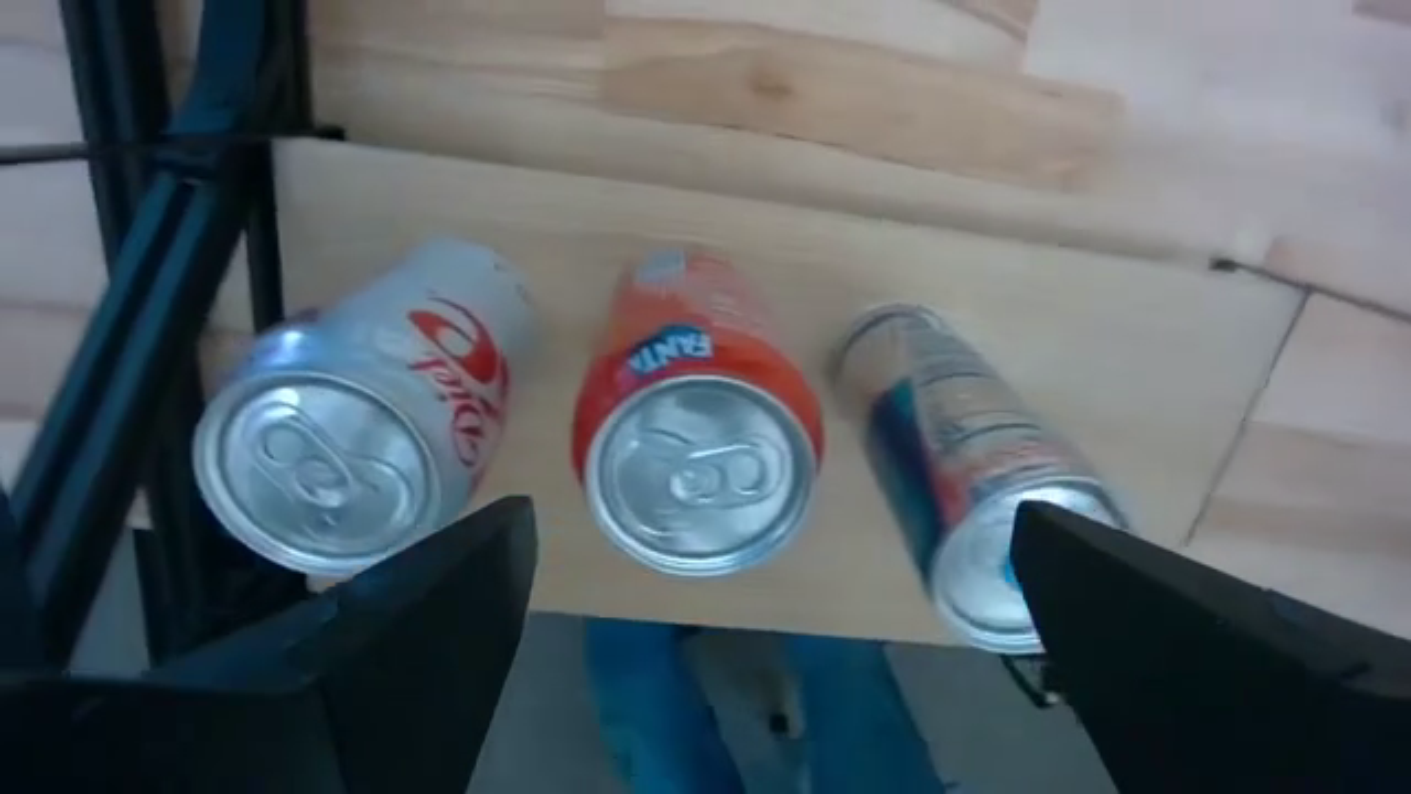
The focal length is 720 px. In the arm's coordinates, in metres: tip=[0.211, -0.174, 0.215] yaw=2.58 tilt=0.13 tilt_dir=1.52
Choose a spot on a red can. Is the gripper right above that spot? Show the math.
Red can: pixel (697, 415)
Going straight down, the gripper lands at: (740, 370)
Gap right in the picture: about -0.010 m
Gap up in the picture: about -0.009 m
Picture right, in the arm's axes = (cos(yaw), sin(yaw)) = (cos(2.58), sin(2.58)) = (-0.846, 0.533)
Picture up, in the arm's axes = (-sin(yaw), cos(yaw)) = (-0.533, -0.846)
Move = gap right * picture right + gap up * picture up = -0.010 * (-0.846, 0.533) + (-0.009) * (-0.533, -0.846) = (0.013, 0.002) m
New position = tip + move = (0.211, -0.174) + (0.013, 0.002) = (0.224, -0.172) m
Length of the move = sqrt(0.013^2 + 0.002^2) = 0.013 m
Lined up (within 0.02 m)? 0.013 < 0.02, so yes
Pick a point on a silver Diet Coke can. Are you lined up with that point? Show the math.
Silver Diet Coke can: pixel (349, 428)
Going straight down, the gripper lands at: (740, 370)
Gap right in the picture: about -0.089 m
Gap up in the picture: about -0.010 m
Picture right, in the arm's axes = (cos(yaw), sin(yaw)) = (cos(2.58), sin(2.58)) = (-0.846, 0.533)
Picture up, in the arm's axes = (-sin(yaw), cos(yaw)) = (-0.533, -0.846)
Move = gap right * picture right + gap up * picture up = -0.089 * (-0.846, 0.533) + (-0.010) * (-0.533, -0.846) = (0.081, -0.039) m
New position = tip + move = (0.211, -0.174) + (0.081, -0.039) = (0.292, -0.213) m
Length of the move = sqrt(0.081^2 + (-0.039)^2) = 0.090 m
Lined up (within 0.02 m)? 0.090 >= 0.02, so no
